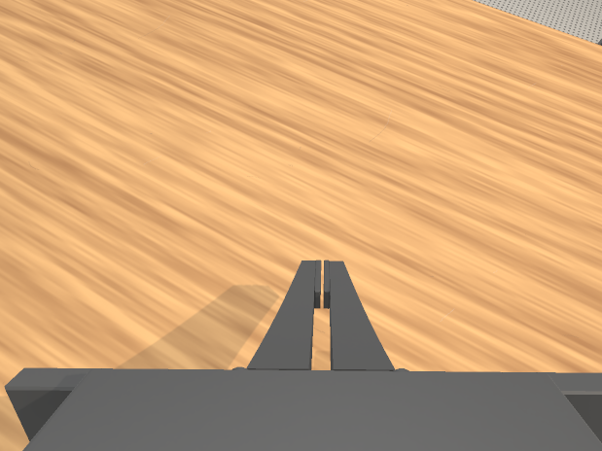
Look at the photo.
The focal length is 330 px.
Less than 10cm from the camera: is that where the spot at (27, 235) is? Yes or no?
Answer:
No
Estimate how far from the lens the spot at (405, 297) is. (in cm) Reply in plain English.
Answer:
Somewhere near 16.4cm.
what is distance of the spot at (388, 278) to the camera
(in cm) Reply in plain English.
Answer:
Roughly 16.9cm from the viewpoint.
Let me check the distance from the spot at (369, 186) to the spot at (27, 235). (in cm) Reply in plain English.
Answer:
Just about 18.3cm.
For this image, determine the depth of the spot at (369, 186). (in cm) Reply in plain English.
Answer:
About 19.3cm from the camera.
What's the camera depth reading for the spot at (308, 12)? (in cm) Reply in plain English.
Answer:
I'd estimate 26.3cm.
